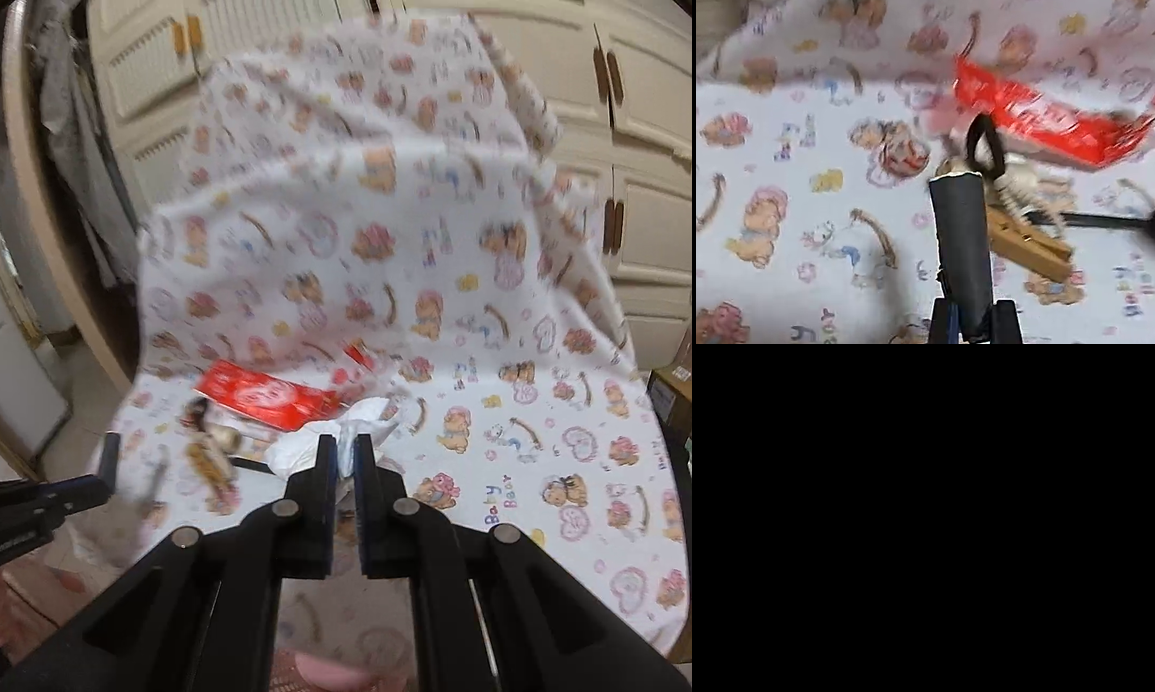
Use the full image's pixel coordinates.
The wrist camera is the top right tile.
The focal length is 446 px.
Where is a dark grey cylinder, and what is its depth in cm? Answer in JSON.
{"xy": [962, 242], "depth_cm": 12.7}
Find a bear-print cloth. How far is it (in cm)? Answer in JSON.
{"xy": [797, 250], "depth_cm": 20.6}
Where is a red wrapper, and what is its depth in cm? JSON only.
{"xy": [1042, 119], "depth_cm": 26.7}
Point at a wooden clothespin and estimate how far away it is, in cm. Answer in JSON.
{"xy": [1028, 246], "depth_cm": 21.7}
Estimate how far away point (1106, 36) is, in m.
0.274
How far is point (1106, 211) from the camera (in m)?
0.258
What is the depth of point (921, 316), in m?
0.198
